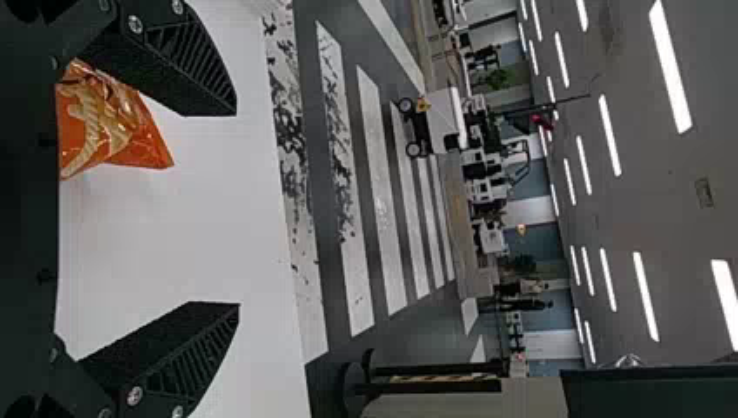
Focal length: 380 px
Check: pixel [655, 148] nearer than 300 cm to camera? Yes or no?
no
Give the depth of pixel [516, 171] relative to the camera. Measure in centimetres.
1383.3
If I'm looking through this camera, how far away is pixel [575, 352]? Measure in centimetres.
1297.6
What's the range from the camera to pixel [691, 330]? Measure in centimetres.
405.3
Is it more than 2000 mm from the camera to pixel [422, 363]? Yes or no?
yes
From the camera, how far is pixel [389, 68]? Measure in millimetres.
4538
